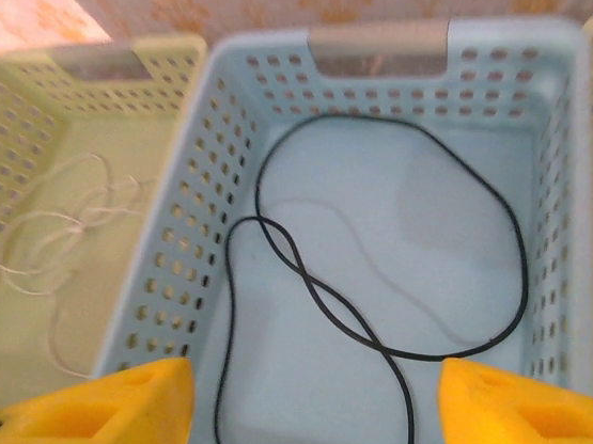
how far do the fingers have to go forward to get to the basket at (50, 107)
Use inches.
approx. 12.5 in
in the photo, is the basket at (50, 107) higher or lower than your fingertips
higher
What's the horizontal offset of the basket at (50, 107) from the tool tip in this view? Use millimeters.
242 mm left
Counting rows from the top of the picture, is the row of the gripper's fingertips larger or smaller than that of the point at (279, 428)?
smaller
